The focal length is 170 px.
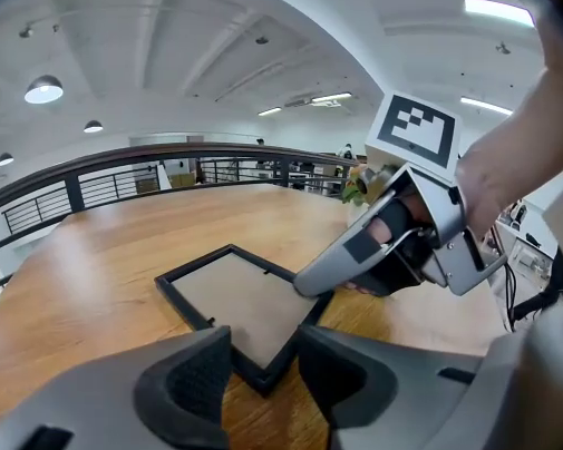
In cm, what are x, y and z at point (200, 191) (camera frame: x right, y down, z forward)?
(-36.4, -16.1, 70.7)

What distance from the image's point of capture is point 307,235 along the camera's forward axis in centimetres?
31.6

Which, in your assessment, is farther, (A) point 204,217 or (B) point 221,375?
(A) point 204,217

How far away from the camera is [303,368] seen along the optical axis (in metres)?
0.07

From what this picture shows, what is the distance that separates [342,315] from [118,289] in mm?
244

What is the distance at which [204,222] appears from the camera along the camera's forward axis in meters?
0.34

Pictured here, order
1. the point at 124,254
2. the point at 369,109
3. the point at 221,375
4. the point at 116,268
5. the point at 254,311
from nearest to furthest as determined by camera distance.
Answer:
the point at 221,375 < the point at 254,311 < the point at 116,268 < the point at 124,254 < the point at 369,109

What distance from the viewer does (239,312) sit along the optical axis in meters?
0.13

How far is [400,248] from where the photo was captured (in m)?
0.13

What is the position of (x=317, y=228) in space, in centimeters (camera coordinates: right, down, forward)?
(7.6, 0.8, 35.5)

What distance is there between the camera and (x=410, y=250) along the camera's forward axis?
12.7cm

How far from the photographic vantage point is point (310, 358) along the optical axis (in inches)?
2.77

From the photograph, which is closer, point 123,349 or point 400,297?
point 123,349

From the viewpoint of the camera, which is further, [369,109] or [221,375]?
[369,109]

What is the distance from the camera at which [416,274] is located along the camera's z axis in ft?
0.45

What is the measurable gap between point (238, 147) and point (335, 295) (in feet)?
3.22

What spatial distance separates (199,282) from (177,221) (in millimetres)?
248

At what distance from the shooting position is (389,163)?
4.48 inches

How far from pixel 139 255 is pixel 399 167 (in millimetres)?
322

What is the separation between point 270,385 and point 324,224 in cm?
34.7

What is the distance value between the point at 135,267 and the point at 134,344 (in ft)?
0.41

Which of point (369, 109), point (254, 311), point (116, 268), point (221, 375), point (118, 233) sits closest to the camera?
point (221, 375)

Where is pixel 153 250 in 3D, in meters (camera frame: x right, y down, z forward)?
(-0.200, 0.035, 0.218)
